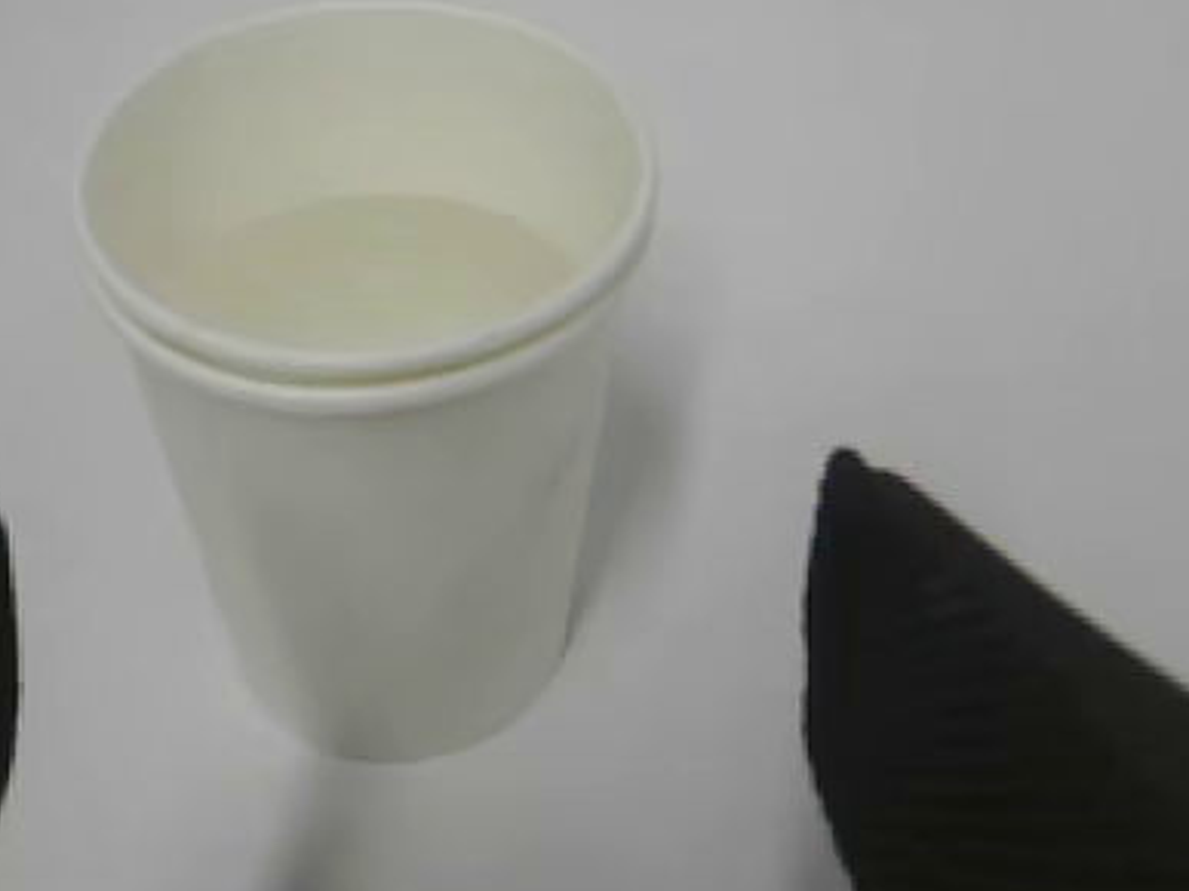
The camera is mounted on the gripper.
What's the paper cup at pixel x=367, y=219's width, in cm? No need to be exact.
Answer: approx. 6 cm
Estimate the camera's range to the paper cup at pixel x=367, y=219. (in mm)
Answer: approx. 218 mm
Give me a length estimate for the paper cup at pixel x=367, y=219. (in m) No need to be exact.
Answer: approx. 0.10 m
